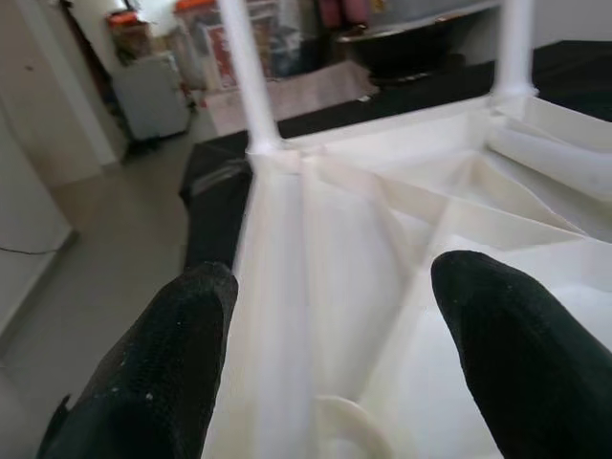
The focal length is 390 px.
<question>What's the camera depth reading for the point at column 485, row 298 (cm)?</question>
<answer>7.8</answer>
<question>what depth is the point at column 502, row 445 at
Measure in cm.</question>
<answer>7.1</answer>
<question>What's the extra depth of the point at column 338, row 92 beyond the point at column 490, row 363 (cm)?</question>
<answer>91.1</answer>
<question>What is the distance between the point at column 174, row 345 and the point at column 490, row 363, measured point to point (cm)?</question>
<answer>5.8</answer>
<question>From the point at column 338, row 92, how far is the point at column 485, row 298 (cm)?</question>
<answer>97.6</answer>
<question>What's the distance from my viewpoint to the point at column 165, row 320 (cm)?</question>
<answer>7.2</answer>
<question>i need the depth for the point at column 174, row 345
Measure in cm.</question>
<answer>6.8</answer>
